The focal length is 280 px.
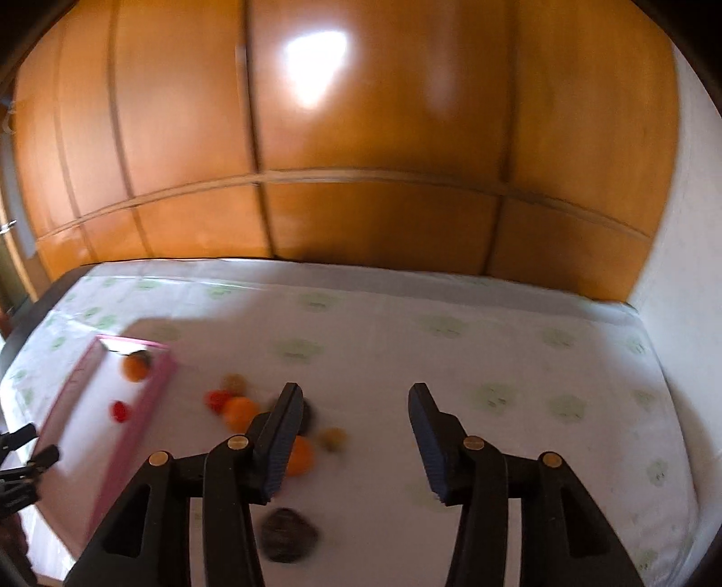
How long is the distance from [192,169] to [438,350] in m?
0.522

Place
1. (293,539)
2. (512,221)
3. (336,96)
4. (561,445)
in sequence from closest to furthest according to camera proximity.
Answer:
(293,539), (561,445), (336,96), (512,221)

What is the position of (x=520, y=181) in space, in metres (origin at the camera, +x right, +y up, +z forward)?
(0.247, 0.201, 0.327)

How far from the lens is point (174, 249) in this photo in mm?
537

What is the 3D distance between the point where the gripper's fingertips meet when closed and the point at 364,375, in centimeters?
17.8

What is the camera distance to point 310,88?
11.71 inches

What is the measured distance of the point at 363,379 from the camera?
0.989 ft

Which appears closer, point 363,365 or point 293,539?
point 293,539

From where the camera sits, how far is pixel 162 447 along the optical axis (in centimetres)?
22.0

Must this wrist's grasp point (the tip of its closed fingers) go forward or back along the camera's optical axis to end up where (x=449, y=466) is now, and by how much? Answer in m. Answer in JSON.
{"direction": "back", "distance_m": 0.061}

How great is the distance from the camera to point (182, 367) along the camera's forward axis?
30.5 centimetres

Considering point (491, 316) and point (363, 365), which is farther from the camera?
point (491, 316)

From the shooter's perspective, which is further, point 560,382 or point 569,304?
point 569,304

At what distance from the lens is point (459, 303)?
0.394 meters

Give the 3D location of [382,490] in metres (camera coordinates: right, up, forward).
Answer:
(0.023, -0.153, 0.208)

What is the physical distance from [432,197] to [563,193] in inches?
8.75

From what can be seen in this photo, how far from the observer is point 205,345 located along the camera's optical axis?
0.334 m

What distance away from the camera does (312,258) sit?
495mm

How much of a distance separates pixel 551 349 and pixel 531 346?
0.035 meters

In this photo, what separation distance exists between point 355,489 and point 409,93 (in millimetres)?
466

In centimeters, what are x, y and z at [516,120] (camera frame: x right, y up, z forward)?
(22.7, 27.4, 26.9)

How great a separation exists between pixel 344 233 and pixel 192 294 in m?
0.284

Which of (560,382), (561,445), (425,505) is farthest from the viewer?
(560,382)

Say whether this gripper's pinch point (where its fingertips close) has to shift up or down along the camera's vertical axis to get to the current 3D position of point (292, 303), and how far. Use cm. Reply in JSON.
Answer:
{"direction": "up", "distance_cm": 5.4}

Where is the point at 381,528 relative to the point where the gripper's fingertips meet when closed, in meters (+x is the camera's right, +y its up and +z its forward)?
(0.020, -0.141, 0.051)

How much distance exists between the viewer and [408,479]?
0.705 feet

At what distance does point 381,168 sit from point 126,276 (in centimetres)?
61.3
